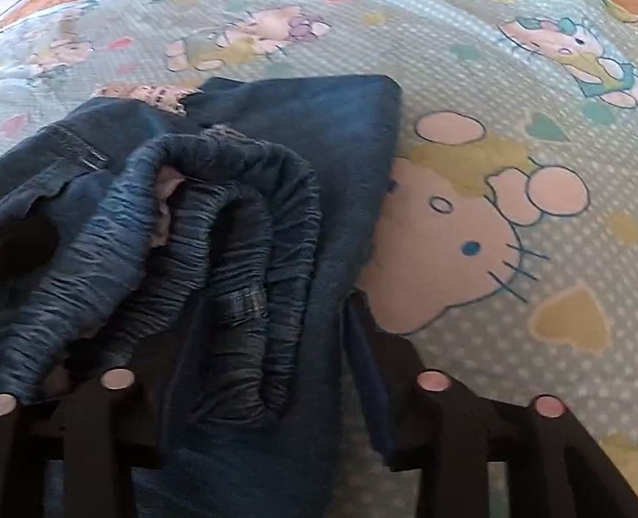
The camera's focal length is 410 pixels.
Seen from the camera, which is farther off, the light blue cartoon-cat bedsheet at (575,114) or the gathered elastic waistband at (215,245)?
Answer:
The light blue cartoon-cat bedsheet.
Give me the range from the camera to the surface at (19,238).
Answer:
Roughly 10.8 cm.
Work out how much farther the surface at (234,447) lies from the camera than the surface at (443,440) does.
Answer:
Roughly 4.1 cm.
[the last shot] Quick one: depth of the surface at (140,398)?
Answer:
Roughly 7.4 cm.
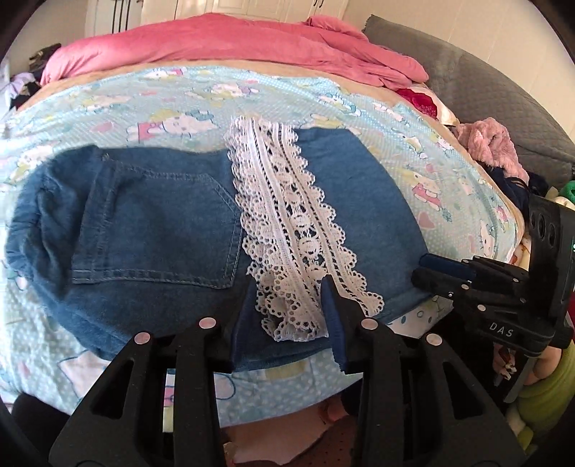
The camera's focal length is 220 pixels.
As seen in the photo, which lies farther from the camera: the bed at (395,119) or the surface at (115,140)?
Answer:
The bed at (395,119).
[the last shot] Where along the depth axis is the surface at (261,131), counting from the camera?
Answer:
Roughly 20.1 cm.
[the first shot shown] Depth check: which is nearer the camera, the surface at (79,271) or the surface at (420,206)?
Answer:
The surface at (79,271).
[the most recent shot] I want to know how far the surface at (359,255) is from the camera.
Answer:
Roughly 16.0 cm.
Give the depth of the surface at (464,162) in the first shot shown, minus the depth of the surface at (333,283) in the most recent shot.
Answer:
5.9 cm.
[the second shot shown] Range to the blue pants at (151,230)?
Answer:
Roughly 12.5 cm.
